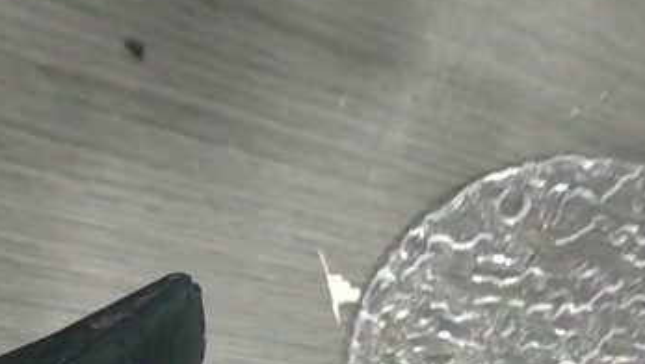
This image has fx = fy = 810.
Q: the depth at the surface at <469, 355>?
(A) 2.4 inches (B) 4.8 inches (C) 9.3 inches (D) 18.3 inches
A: (C) 9.3 inches
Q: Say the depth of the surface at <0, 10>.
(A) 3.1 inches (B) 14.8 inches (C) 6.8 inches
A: (C) 6.8 inches
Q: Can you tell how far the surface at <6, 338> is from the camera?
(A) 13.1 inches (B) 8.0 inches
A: (B) 8.0 inches
